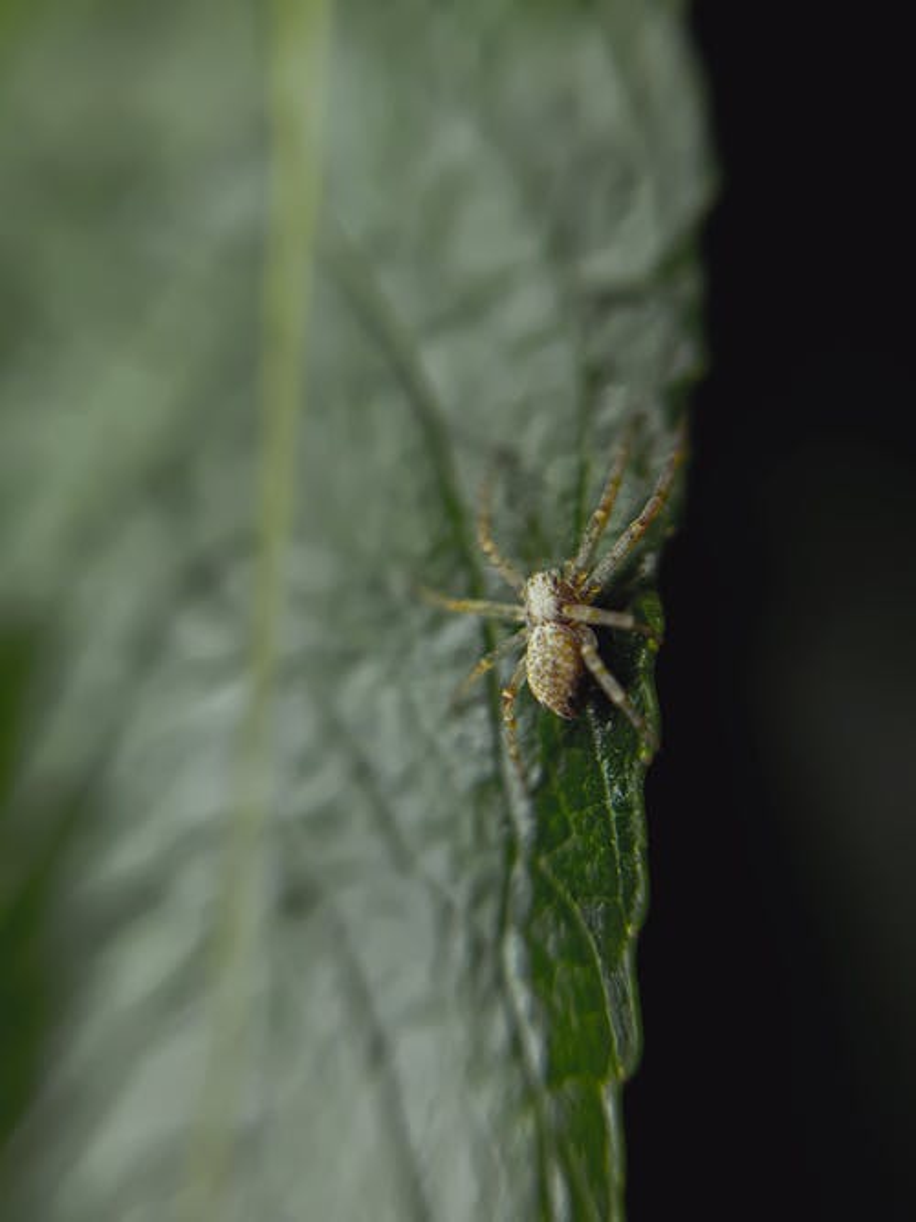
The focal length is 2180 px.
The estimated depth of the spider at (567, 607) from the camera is 9 cm.
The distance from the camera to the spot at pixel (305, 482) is 7 cm.
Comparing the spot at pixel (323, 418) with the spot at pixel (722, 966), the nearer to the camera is the spot at pixel (323, 418).
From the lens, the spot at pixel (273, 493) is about 7 cm away.
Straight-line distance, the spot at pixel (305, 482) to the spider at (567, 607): 2 cm.
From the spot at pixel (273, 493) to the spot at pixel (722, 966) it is 3 cm.
